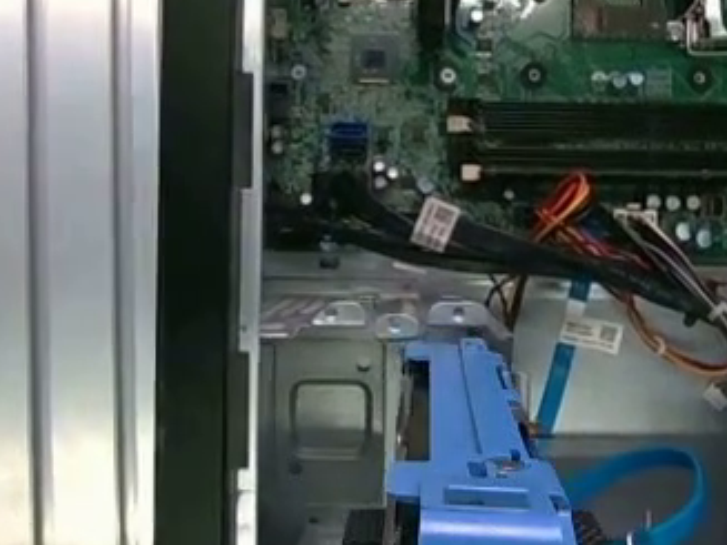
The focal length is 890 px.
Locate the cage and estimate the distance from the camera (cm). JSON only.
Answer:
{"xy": [336, 403], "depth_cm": 41.4}

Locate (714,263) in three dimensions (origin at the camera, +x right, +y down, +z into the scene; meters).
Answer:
(0.158, -0.004, 0.390)

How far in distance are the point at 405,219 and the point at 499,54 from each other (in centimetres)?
10.6

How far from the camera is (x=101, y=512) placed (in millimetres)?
429

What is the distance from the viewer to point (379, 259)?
406 mm

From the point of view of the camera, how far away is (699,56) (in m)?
0.383

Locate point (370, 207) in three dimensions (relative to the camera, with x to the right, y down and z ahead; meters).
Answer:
(0.003, -0.025, 0.336)

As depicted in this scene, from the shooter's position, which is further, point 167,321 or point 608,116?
point 608,116

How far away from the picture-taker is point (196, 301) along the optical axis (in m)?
0.240

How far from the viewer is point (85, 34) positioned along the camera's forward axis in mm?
416

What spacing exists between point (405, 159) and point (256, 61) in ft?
0.520

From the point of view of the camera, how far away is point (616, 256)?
1.115 feet

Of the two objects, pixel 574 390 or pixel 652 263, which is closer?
pixel 652 263

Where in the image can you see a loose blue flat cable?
(694,506)

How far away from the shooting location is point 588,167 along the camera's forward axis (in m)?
0.377

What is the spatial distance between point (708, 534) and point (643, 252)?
157 mm

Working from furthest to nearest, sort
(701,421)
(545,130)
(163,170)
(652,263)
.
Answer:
(701,421)
(545,130)
(652,263)
(163,170)

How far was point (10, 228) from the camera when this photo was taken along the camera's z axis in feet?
1.388

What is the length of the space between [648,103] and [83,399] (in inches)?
11.55
